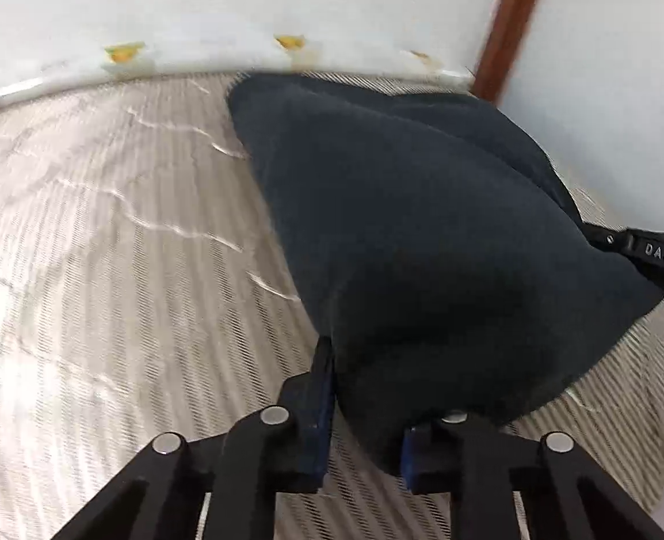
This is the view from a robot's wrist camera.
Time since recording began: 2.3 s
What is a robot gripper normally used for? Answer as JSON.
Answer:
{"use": "grasping and moving objects"}
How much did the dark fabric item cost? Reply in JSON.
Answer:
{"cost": null, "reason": "can't tell from the photo"}
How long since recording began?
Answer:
Recording began 2.3 s ago.
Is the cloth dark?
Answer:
Yes, it's dark.
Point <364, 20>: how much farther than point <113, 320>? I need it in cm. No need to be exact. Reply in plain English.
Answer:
The depth of point <364, 20> exceeds that of point <113, 320> by 33 cm.
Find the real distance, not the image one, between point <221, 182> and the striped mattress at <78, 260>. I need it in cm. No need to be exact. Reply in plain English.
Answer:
The Euclidean distance from point <221, 182> to the striped mattress at <78, 260> measures 12 cm.
